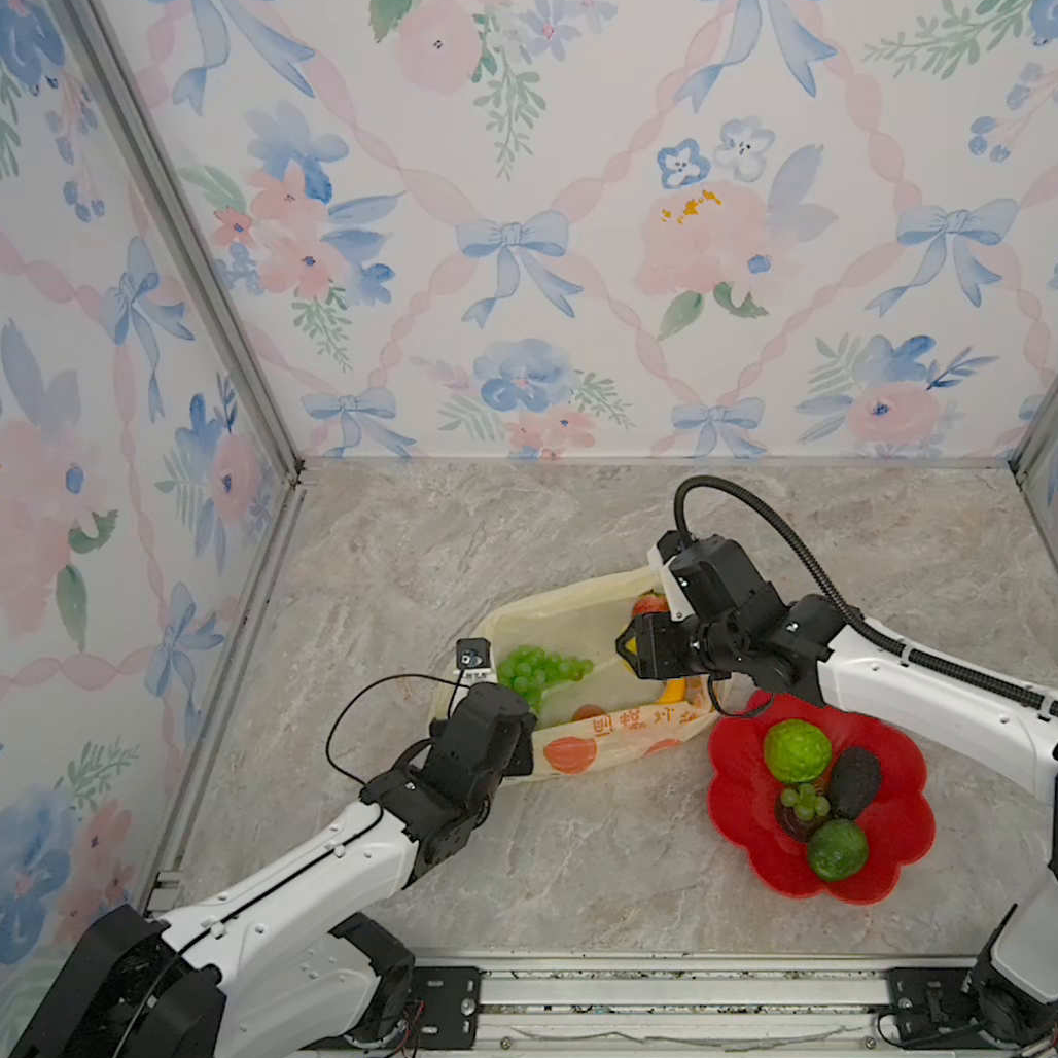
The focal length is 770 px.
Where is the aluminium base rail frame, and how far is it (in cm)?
(697, 1035), 74.3 cm
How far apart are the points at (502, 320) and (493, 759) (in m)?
0.64
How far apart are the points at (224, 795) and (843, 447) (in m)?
1.01
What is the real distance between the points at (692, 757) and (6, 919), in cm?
68.2
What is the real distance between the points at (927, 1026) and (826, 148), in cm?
94.3
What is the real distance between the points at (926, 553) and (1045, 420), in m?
0.29
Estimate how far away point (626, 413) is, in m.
1.20
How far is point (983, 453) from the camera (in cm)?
126.6
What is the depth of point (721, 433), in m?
1.24
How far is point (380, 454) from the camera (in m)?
1.26
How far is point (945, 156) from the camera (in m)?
0.90
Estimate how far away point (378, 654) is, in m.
1.01
